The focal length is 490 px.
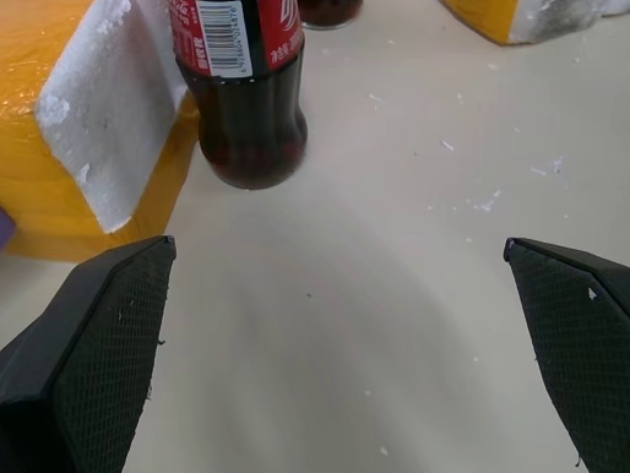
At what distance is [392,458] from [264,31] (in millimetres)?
173

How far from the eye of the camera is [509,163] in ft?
0.869

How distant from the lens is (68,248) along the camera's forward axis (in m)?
0.229

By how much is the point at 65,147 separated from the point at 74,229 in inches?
2.11

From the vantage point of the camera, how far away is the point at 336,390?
206 millimetres

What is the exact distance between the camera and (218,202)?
25.9 centimetres

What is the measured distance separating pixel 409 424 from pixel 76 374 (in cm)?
16.4

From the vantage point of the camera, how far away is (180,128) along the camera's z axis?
25.4cm

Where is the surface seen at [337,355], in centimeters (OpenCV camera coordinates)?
(1.0, 5.2, 21.3)

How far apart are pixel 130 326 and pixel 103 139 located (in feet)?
0.446

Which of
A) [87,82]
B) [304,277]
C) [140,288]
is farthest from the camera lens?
[304,277]

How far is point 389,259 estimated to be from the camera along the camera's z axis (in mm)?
236

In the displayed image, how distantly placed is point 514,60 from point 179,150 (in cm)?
21.9

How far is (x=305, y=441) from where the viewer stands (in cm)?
19.6

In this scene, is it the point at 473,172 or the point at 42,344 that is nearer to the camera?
the point at 42,344

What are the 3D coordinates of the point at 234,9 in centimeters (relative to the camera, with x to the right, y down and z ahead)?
(-2.9, -8.2, 16.9)

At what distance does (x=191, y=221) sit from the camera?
25.4 centimetres

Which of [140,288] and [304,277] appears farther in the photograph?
[304,277]

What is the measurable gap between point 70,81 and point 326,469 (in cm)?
17.3

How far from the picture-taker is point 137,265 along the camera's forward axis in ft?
0.275

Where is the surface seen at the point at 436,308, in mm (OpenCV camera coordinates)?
(55, 32, 223)

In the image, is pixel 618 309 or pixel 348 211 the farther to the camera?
pixel 348 211

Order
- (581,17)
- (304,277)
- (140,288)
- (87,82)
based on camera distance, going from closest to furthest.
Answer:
(140,288) → (87,82) → (304,277) → (581,17)
